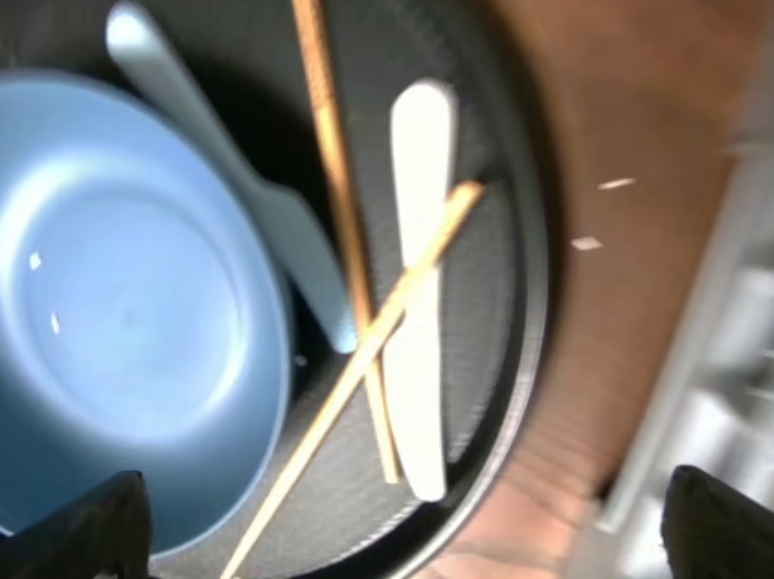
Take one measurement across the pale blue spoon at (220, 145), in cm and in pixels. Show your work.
Real span ≈ 15.7 cm
Edges: (114, 9), (352, 316)
Span in the image = sqrt((352 - 114)^2 + (316 - 9)^2) = 388 px
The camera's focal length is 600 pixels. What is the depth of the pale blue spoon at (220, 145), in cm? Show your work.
Distance from the camera = focal length * real span / span in the image = 600 * 15.7 / 388 = 24.3 cm
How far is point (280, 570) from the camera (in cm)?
29.3
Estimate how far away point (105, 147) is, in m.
0.255
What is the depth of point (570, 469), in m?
0.250
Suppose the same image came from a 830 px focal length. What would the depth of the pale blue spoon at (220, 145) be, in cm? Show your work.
Distance from the camera = focal length * real span / span in the image = 830 * 15.7 / 388 = 33.6 cm
